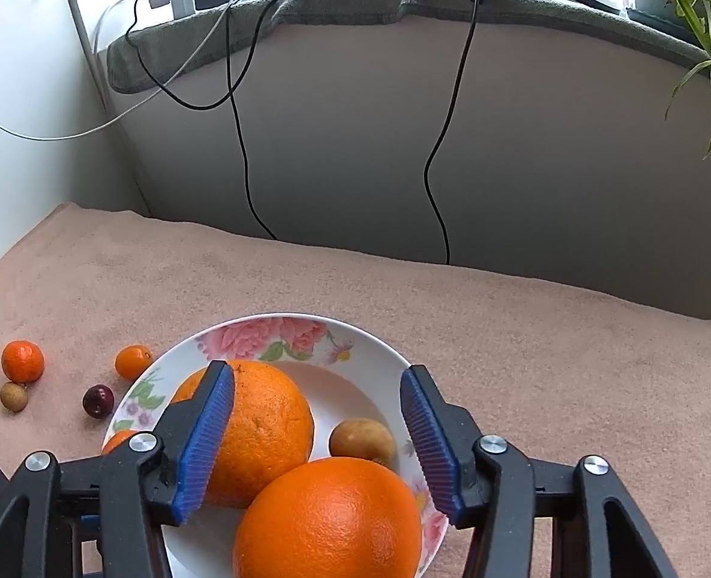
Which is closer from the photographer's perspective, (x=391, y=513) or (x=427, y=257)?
(x=391, y=513)

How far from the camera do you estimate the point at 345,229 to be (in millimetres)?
446

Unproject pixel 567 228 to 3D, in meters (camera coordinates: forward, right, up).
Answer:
(0.345, 0.226, 0.061)

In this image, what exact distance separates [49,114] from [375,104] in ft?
1.458

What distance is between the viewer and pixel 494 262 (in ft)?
1.335

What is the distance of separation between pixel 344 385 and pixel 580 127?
0.299m

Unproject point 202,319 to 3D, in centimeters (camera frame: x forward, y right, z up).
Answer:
(25.2, -11.0, -2.3)

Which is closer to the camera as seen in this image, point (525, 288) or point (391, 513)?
point (391, 513)

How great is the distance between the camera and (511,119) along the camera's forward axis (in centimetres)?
29.2

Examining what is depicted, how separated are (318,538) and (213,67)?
1.411ft

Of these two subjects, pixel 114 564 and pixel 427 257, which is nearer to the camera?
pixel 114 564

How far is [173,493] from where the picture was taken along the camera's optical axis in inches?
2.35

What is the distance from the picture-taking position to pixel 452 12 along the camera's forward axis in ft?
0.796

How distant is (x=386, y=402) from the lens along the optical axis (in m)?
0.181

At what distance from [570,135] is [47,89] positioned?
63.4 centimetres

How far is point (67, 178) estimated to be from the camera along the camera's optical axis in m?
0.403

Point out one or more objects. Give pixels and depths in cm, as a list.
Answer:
- floral plate [372, 342]: 19.3 cm
- brown kiwi [362, 439]: 16.2 cm

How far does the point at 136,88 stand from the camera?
38.3 cm
